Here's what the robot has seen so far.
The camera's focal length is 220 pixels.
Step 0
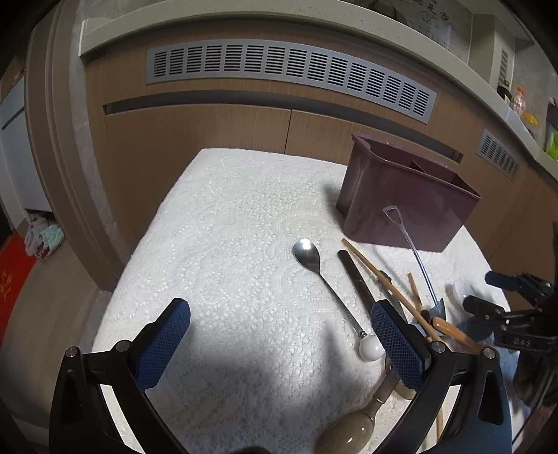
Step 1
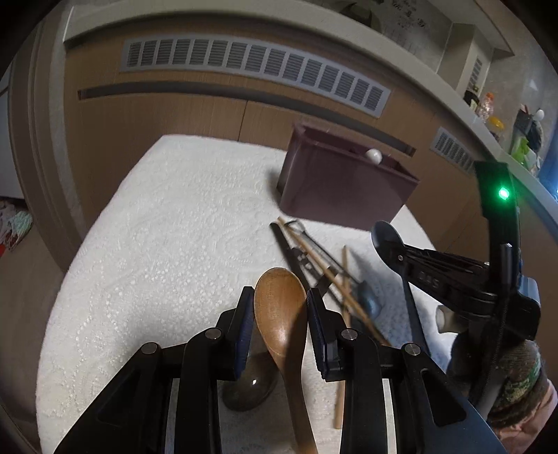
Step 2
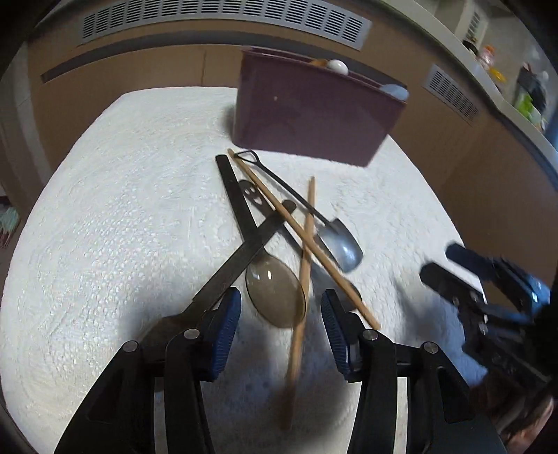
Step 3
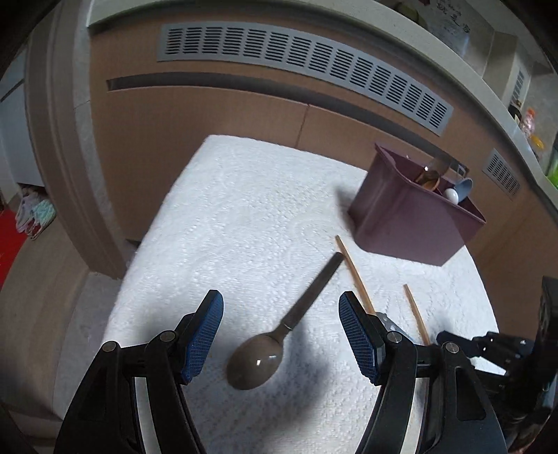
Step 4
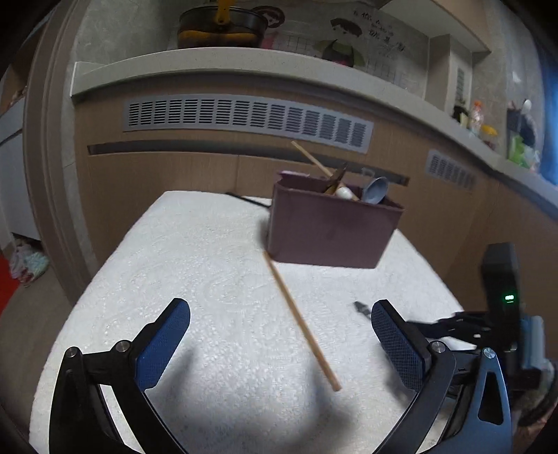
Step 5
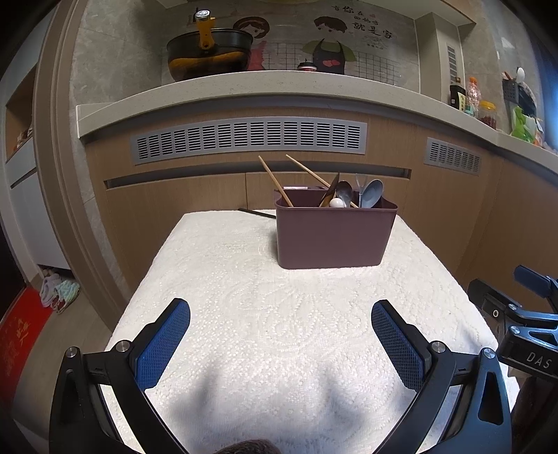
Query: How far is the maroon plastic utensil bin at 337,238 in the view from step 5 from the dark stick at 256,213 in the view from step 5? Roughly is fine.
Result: 247 mm
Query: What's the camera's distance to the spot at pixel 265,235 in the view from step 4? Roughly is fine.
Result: 337 mm
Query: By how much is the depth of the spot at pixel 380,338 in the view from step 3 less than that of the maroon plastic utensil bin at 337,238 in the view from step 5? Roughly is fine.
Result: 227 mm
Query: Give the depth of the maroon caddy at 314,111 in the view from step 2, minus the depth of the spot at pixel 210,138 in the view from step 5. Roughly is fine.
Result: -251 mm
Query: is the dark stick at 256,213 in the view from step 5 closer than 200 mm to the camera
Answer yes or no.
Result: no
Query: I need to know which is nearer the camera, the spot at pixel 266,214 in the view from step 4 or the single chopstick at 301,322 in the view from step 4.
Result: the single chopstick at 301,322 in the view from step 4
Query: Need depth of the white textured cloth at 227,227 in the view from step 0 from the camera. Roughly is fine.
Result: 228 mm
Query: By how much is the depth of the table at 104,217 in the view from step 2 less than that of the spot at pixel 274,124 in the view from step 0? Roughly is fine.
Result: 241 mm
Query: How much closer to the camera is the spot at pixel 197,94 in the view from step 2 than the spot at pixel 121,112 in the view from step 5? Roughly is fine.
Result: 68 mm
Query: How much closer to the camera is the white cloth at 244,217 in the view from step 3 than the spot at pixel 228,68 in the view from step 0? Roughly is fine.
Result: 59 mm
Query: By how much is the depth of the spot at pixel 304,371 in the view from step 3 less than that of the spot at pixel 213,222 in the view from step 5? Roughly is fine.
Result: 322 mm
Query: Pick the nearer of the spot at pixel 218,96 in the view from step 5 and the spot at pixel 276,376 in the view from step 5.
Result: the spot at pixel 276,376 in the view from step 5
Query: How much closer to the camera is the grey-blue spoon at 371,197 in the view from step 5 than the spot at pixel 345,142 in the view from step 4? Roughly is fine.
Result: 88 mm
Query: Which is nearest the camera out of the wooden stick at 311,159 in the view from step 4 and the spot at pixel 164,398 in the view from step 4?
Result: the spot at pixel 164,398 in the view from step 4
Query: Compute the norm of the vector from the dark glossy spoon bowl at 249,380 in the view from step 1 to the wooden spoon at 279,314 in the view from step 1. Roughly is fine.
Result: 67 mm
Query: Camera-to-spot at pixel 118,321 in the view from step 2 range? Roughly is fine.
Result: 93 mm
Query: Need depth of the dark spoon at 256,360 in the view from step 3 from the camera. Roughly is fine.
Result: 135 mm
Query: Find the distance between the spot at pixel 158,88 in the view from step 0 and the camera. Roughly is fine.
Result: 299 mm
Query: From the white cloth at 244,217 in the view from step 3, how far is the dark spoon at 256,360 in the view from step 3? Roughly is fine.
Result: 146 mm
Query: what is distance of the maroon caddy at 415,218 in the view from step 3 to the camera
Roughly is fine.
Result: 196 mm
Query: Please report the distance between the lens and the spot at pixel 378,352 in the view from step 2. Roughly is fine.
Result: 62 mm
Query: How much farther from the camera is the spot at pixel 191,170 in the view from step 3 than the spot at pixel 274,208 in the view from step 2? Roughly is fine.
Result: 94 mm
